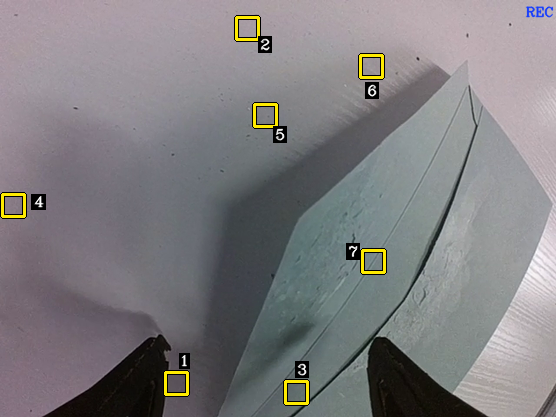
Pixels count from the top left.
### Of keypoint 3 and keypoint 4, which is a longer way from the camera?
Keypoint 3.

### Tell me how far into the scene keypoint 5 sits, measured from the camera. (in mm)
109 mm.

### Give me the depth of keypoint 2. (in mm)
106 mm.

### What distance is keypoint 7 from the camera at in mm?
120 mm.

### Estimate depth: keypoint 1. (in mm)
109 mm.

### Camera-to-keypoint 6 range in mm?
115 mm.

